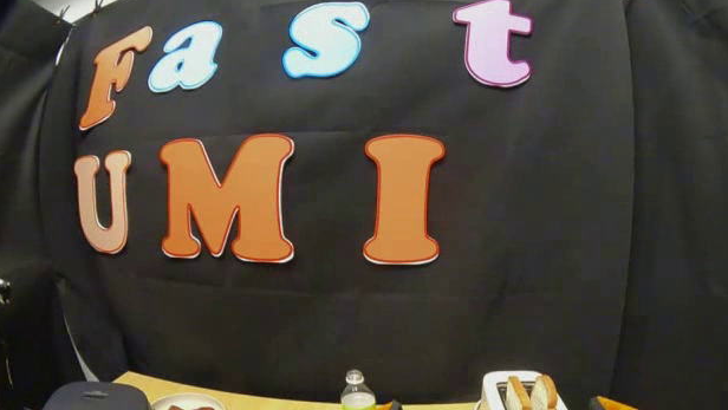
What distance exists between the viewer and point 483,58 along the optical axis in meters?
0.78

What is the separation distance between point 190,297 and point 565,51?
114.9 cm

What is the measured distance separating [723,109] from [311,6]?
0.98 metres

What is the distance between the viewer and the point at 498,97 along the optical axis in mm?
786

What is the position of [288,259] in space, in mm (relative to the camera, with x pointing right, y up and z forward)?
(-173, -132, 837)

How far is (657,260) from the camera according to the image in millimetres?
648

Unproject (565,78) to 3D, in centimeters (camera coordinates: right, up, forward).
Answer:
(44.9, 35.8, 76.2)

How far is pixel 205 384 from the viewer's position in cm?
89.1

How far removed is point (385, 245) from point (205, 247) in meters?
0.44

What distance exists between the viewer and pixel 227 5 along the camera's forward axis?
0.85 m

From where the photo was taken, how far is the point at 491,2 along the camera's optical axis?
779mm

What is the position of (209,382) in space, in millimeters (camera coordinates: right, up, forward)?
(-474, -516, 888)

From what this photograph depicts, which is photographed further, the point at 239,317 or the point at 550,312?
the point at 239,317

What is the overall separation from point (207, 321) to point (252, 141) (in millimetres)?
502

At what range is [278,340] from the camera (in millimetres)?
851

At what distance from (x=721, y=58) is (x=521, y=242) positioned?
69.0 centimetres

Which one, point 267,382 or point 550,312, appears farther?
point 267,382

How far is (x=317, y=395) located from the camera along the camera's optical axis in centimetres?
84.6

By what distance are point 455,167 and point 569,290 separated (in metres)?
0.42

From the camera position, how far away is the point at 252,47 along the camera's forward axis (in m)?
0.84
